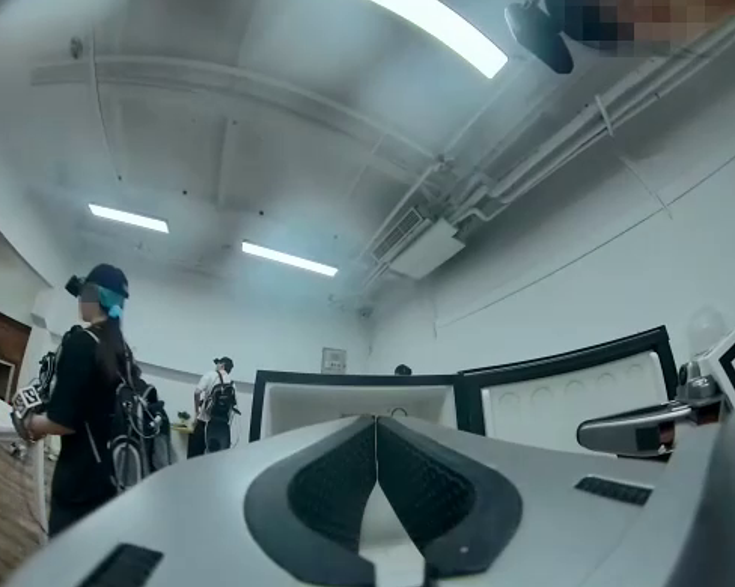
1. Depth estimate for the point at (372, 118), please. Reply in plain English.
I'd estimate 1.92 m.
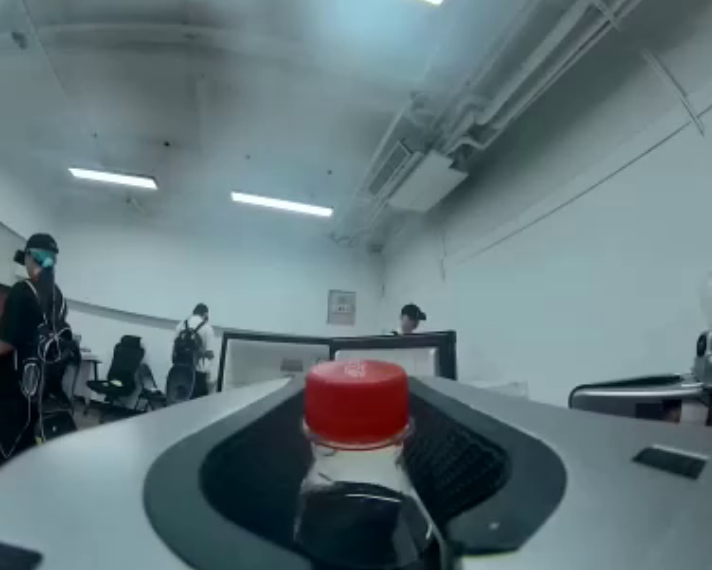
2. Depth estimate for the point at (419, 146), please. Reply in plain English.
I'd estimate 2.45 m.
